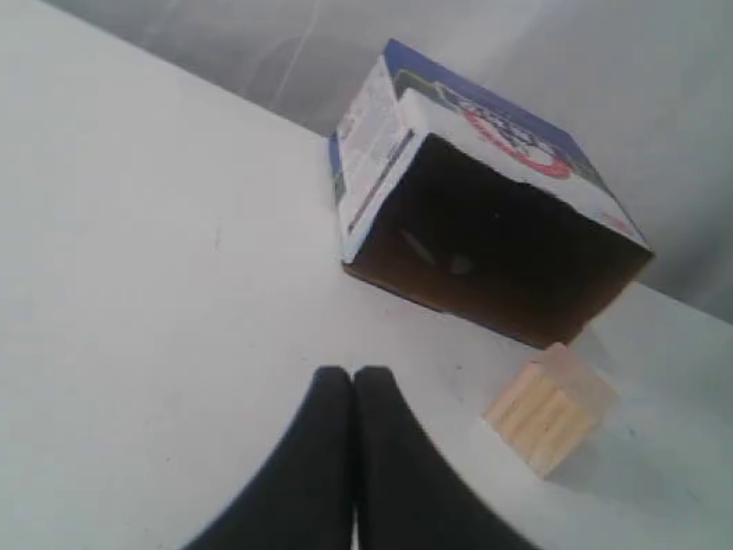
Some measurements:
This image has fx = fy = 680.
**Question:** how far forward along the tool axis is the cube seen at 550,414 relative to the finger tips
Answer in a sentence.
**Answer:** The gripper's remaining advance to be level with the cube seen at 550,414 is 0.297 meters.

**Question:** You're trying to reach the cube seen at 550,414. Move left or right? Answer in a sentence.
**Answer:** To line up with the cube seen at 550,414, the gripper must shift right.

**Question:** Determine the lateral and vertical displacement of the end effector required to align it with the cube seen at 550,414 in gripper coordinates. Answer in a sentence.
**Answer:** In the gripper's frame, pointing the fingers straight at the cube seen at 550,414 calls for a shift of 0.141 meters to the right and 0.209 meters down.

